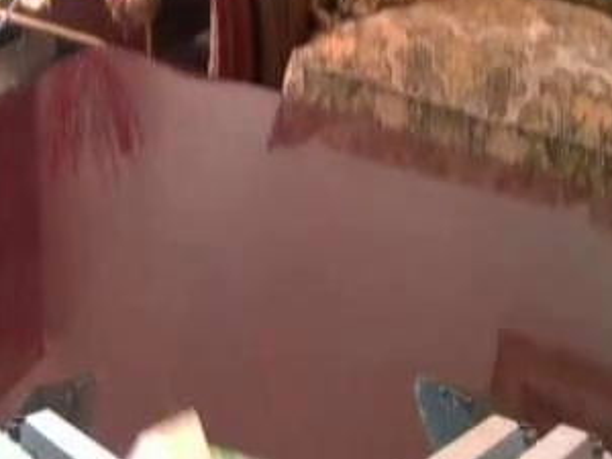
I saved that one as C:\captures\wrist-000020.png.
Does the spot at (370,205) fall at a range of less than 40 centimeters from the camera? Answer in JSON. {"result": false}
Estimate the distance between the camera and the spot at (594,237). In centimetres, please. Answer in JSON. {"result_cm": 54.1}
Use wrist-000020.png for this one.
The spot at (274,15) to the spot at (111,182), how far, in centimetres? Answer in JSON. {"result_cm": 65.3}
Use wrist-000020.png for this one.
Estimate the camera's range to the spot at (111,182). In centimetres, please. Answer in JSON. {"result_cm": 49.3}
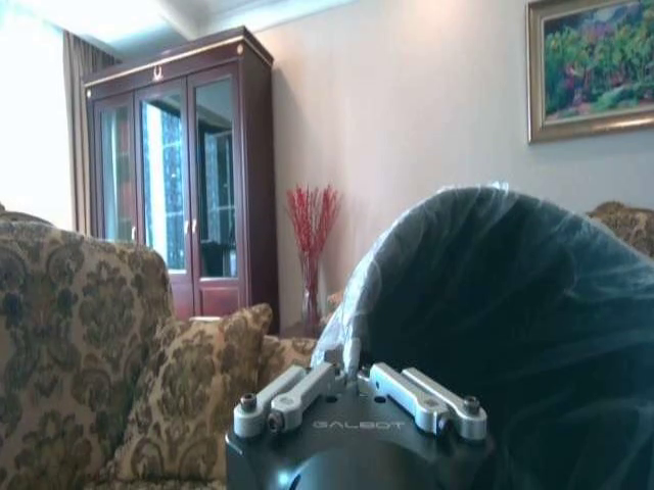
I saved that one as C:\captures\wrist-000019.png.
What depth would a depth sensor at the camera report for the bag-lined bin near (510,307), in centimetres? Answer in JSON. {"result_cm": 23.8}
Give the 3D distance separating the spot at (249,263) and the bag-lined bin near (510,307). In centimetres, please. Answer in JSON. {"result_cm": 214.7}
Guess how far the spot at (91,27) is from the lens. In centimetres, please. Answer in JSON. {"result_cm": 269.8}
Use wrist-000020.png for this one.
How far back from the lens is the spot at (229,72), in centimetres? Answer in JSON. {"result_cm": 113.8}
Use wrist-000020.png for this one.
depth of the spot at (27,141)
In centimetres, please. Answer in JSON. {"result_cm": 51.9}
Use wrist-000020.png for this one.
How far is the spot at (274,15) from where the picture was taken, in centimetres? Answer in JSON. {"result_cm": 109.2}
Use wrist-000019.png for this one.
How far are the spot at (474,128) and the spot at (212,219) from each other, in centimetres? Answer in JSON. {"result_cm": 187.7}
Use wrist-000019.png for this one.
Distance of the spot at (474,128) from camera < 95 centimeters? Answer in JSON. {"result": false}
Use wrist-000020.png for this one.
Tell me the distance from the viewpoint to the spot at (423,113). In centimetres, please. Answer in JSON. {"result_cm": 99.5}
